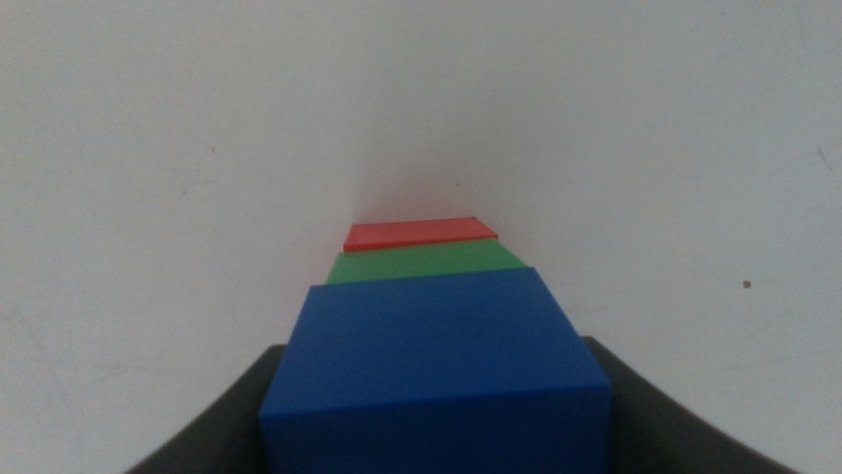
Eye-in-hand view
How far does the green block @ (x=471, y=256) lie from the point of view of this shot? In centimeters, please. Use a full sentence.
Along the camera's viewing axis, the green block @ (x=471, y=256) is 19.6 cm out.

